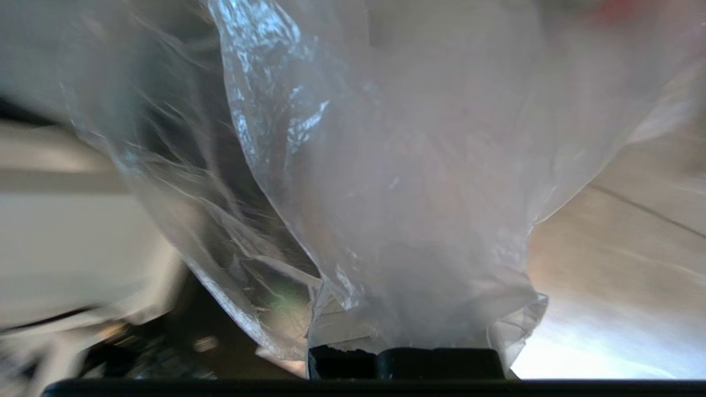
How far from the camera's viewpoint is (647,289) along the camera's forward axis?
61.7cm

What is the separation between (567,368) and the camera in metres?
0.75

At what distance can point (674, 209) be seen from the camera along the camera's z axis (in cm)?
54.7

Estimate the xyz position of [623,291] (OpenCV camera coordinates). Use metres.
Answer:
(0.486, 0.167, 0.634)

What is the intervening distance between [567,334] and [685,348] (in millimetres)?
185

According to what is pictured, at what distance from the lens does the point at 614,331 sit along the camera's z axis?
2.212 feet

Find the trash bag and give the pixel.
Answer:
(397,182)

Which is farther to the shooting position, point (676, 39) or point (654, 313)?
point (654, 313)

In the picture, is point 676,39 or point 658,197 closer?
point 676,39

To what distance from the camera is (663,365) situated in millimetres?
668

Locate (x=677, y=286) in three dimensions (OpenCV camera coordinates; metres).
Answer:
(0.550, 0.149, 0.598)

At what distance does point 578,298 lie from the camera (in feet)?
2.20

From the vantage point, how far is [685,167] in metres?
0.52

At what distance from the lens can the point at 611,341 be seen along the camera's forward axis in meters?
0.69

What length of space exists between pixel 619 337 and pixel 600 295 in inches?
4.26

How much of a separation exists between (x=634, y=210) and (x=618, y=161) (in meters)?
0.09

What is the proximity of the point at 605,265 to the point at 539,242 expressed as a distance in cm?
11.6
